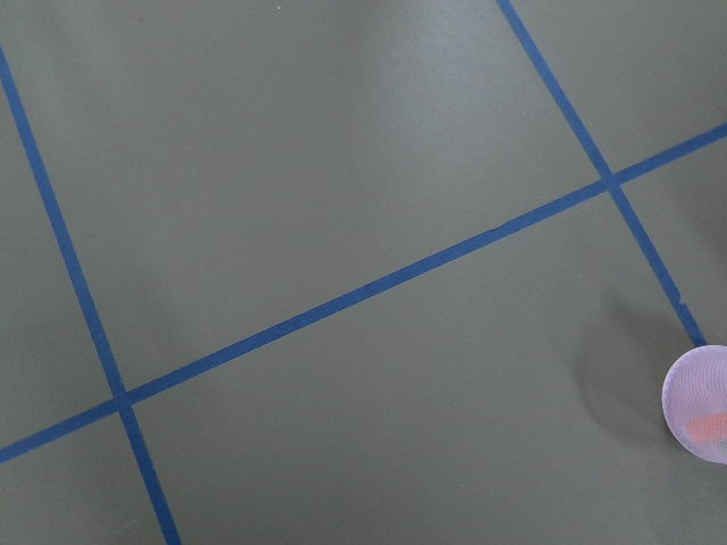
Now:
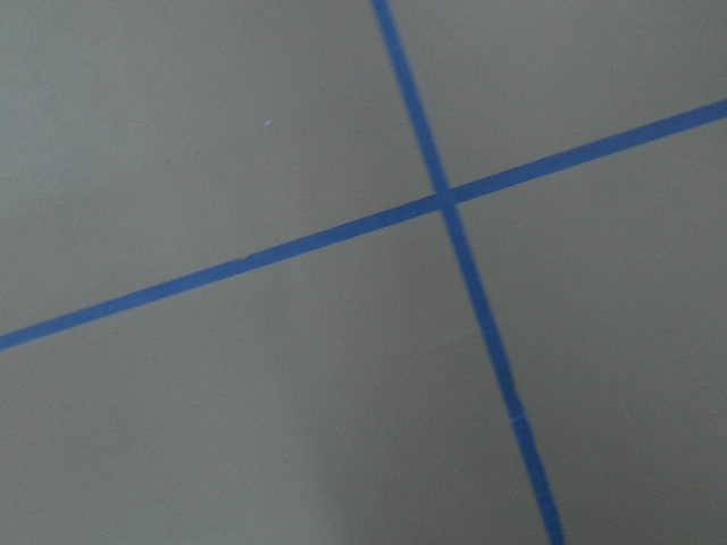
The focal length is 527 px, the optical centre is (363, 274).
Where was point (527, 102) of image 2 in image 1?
[184, 315]
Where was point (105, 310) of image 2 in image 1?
out of view
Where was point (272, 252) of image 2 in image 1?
out of view
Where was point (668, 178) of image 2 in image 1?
[295, 365]
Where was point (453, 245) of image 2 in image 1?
[133, 440]
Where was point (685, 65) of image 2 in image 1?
[299, 276]
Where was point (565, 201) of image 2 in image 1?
[219, 392]
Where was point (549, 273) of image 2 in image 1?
[211, 454]
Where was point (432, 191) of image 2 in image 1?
[112, 395]
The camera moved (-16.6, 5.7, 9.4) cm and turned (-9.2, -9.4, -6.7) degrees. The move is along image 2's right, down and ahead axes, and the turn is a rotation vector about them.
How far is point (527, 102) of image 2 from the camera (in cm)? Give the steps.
In image 1: (184, 315)
Lens distortion: small
Corrected for the turn = (184, 315) rotated by (9.2, 9.4, 6.7) degrees = (277, 215)
Disparity in x = 277 - 527 = -250 px
Pixels from centre = 277 - 363 = -86 px
Depth = (focal length * move right - pixels from centre * move ahead) / disparity = (527 * (-16.6) - (-86) * 9.4) / (-250) = (-8748.2 - (-808.4)) / (-250) = -7939.8 / (-250) = 31.8 cm
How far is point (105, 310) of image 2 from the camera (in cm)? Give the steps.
In image 1: out of view, so can't triangulate
Estimated depth ≈ 36.0 cm
